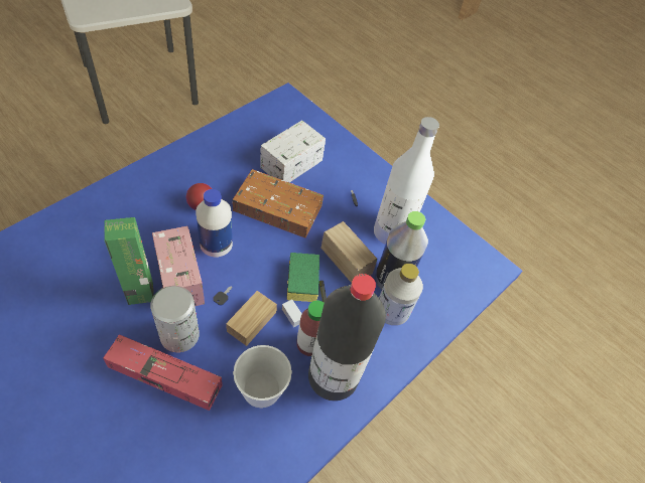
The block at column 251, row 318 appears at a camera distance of 96.9 cm.
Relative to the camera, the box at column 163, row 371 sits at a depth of 89.1 cm.
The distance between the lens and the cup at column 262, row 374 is 94.1 cm.
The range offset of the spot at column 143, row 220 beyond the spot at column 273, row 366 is 17.5 cm.
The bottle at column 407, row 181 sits 97.6 cm from the camera.
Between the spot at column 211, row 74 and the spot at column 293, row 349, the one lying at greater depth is the spot at column 211, row 74.
